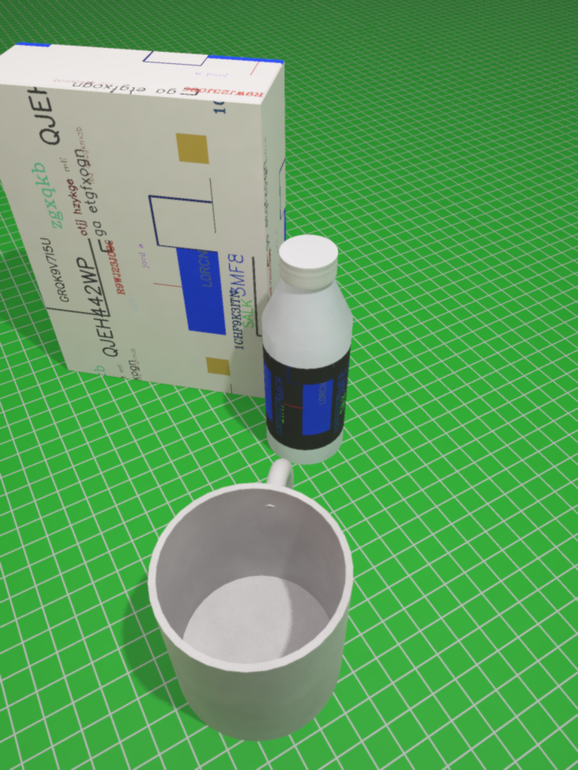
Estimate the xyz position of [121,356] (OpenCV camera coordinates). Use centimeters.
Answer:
(-11.8, -2.0, 45.2)

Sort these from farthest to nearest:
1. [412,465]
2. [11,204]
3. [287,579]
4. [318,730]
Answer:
[412,465]
[11,204]
[287,579]
[318,730]

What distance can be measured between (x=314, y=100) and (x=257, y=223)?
0.54 m

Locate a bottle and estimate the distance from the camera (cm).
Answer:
[306, 353], 34.3 cm

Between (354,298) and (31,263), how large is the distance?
0.25 meters

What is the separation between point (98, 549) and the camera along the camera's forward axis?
0.37 m

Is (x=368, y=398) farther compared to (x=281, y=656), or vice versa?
(x=368, y=398)

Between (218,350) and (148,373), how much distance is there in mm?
64

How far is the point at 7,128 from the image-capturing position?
34.1 cm

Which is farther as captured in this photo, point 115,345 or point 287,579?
point 115,345

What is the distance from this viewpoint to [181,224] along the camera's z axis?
36.3 cm

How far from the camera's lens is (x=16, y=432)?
43.4 cm

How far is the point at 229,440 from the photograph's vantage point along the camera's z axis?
16.89 inches

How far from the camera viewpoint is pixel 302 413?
379 millimetres

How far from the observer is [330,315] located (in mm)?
338

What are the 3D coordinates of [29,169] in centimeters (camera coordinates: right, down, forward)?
(-14.4, -12.0, 35.6)

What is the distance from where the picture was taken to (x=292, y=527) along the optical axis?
0.31 metres

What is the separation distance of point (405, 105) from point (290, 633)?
2.240 ft
